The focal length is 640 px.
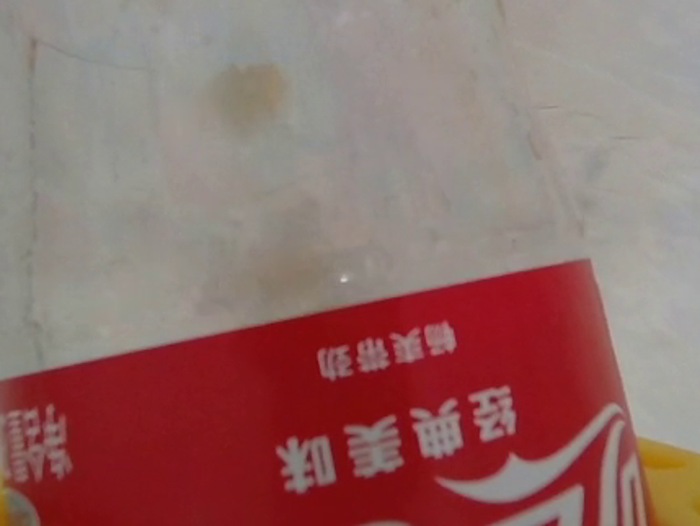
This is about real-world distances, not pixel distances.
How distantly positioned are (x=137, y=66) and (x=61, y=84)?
20mm

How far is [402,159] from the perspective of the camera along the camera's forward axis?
16.4 cm

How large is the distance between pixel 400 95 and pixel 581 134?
0.05 m

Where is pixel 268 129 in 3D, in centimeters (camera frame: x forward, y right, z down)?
(16.3, -2.1, -3.4)

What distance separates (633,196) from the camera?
0.16 m

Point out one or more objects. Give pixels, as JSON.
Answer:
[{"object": "red-labelled bottle", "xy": [292, 366]}]

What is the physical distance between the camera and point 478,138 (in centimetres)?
16.2

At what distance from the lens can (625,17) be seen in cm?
16.5

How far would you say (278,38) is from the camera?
163 mm

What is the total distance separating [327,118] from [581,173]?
67mm

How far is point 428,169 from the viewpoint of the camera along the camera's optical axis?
16.3 cm

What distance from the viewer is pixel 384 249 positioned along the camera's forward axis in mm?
163

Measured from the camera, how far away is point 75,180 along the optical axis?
161mm

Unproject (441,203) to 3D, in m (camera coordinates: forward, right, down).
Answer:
(0.162, 0.023, -0.015)

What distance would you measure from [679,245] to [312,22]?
0.11 meters
